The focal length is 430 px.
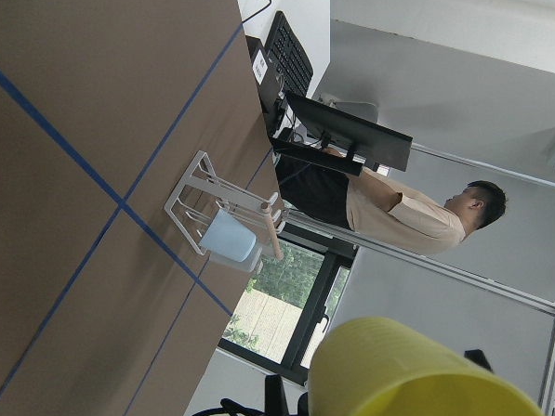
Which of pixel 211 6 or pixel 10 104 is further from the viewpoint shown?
pixel 211 6

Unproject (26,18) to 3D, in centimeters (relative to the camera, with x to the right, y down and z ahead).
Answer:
(-23.7, -18.0, 41.2)

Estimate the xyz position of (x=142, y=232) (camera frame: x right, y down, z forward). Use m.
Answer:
(-0.224, 0.041, 0.721)

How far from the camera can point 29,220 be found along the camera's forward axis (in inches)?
19.48

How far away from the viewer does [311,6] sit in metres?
1.37

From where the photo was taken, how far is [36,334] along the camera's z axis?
570 millimetres

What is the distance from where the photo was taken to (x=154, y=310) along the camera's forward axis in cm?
86.1

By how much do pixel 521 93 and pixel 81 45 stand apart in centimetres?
231.3

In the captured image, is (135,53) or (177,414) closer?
(135,53)

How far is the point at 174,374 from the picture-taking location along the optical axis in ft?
3.51

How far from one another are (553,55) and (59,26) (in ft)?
7.57

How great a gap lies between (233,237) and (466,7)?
2115 mm

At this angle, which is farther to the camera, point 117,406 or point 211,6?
point 117,406

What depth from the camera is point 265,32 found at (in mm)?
1131

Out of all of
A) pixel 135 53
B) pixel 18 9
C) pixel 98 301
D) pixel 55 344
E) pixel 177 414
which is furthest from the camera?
pixel 177 414

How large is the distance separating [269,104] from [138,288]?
60.4 centimetres

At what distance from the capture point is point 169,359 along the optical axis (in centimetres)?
100.8

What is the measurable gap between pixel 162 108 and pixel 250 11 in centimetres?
49.5

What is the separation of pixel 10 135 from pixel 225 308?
92.0 cm

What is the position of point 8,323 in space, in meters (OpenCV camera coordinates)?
(-0.320, 0.138, 0.517)

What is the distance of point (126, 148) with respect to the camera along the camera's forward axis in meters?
0.61

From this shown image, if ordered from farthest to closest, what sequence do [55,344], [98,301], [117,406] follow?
[117,406] > [98,301] > [55,344]

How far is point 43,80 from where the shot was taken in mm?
452
